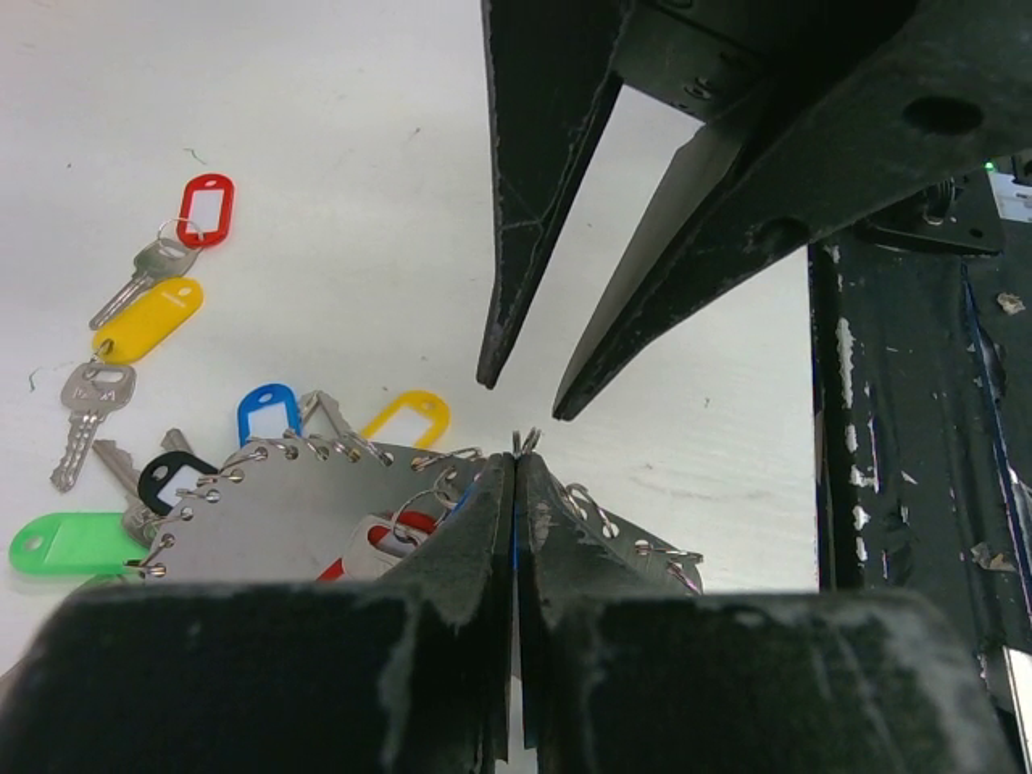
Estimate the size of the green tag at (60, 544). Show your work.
Physical size ≈ 4.1 cm
Edges: (12, 544), (137, 544)
Apparent size = 137 - 12 = 125 px
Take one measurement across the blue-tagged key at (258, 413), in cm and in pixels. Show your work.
Physical size ≈ 2.2 cm
Edges: (238, 417), (296, 406)
Apparent size = √((296 - 238)² + (417 - 406)²) = 59 px
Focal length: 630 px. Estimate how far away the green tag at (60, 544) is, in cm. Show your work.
Distance from the camera = focal length × physical size / apparent size = 630 × 4.1 / 125 = 20.7 cm
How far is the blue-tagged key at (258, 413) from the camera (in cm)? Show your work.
Distance from the camera = focal length × physical size / apparent size = 630 × 2.2 / 59 = 23.5 cm
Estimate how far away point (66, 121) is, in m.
0.319
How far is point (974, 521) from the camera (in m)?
0.234
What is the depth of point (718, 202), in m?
0.096
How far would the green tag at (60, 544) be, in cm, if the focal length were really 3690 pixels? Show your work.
Distance from the camera = focal length × physical size / apparent size = 3690 × 4.1 / 125 = 121.0 cm
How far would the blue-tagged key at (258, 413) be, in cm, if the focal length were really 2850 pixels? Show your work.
Distance from the camera = focal length × physical size / apparent size = 2850 × 2.2 / 59 = 106.3 cm
